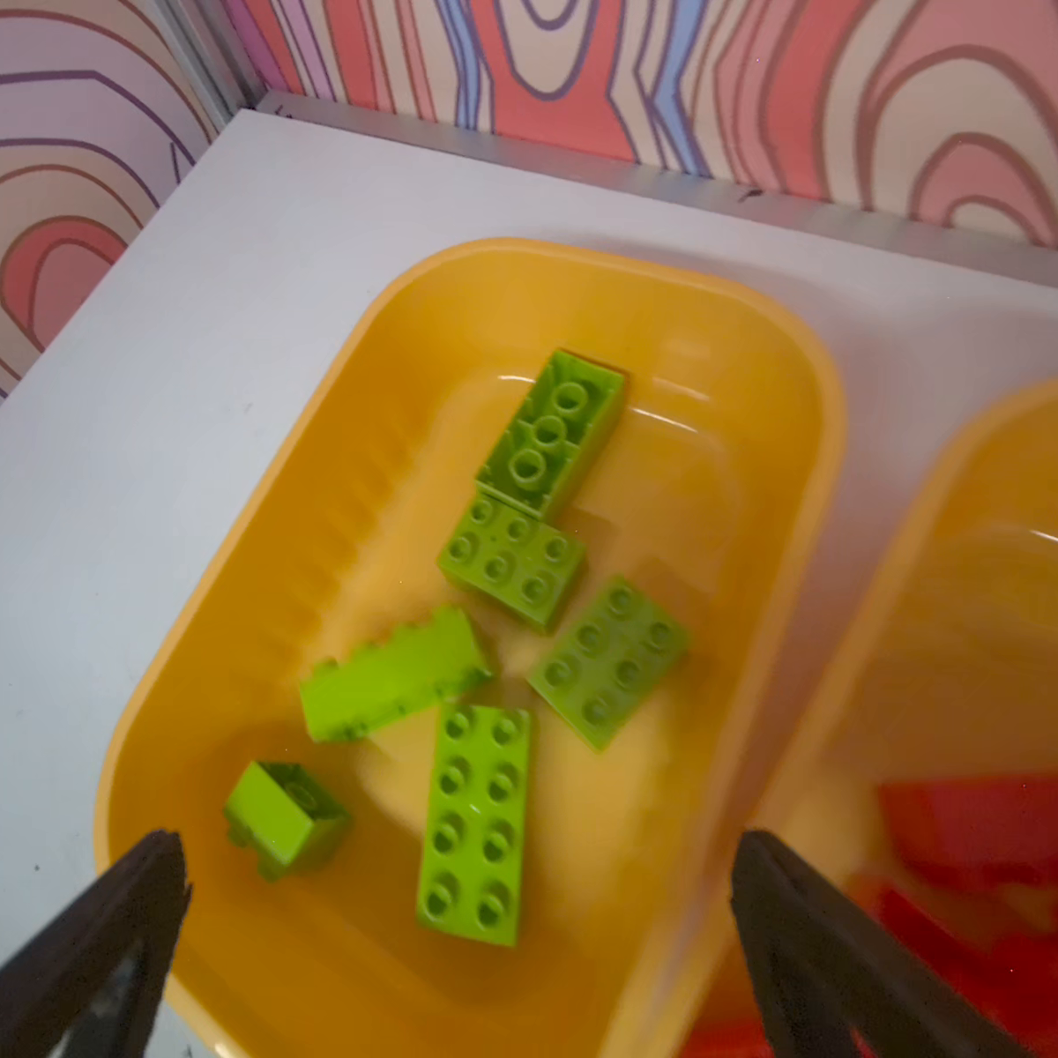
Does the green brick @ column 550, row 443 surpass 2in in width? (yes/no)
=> no
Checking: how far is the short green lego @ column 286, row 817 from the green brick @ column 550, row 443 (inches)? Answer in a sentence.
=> A string stretched from the short green lego @ column 286, row 817 to the green brick @ column 550, row 443 would measure 6.2in.
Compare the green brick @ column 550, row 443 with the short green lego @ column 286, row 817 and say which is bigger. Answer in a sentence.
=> Comparing the real dimensions of the green brick @ column 550, row 443 and the short green lego @ column 286, row 817, the bigger is the green brick.
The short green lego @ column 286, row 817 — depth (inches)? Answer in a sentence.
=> The short green lego @ column 286, row 817 is at a depth of 7.7in.
